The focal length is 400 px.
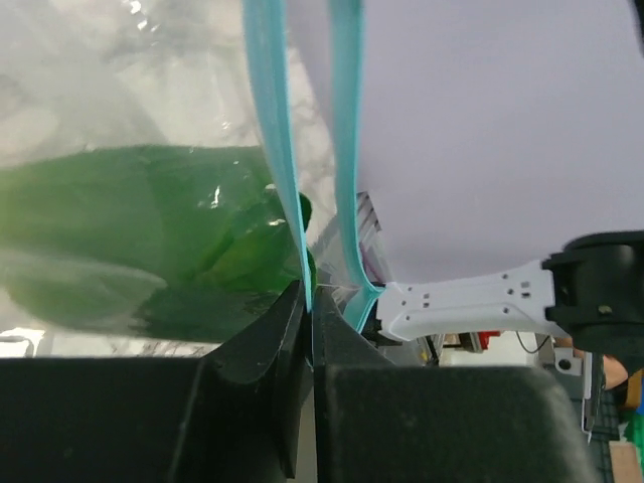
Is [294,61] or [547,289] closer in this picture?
[547,289]

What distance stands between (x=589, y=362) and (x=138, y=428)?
92.3 centimetres

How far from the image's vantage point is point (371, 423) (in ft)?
0.10

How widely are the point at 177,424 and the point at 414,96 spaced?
67.5cm

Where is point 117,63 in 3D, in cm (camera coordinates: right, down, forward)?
(-19.4, -17.1, 36.5)

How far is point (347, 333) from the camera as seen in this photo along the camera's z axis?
0.10 meters

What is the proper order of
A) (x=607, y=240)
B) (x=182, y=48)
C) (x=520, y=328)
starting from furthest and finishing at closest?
(x=182, y=48), (x=520, y=328), (x=607, y=240)

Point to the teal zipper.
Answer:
[270,142]

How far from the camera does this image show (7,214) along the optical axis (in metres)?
0.27

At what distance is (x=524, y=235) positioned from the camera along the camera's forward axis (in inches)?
27.70

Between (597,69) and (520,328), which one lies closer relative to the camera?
(520,328)

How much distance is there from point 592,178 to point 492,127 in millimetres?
171

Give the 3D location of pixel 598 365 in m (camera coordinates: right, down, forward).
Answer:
(0.530, 0.231, 0.755)

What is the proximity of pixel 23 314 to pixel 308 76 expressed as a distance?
53.4 cm

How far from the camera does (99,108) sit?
0.35 metres

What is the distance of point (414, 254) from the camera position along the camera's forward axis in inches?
32.47

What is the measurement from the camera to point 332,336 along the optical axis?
93mm

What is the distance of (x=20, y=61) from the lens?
0.980 ft
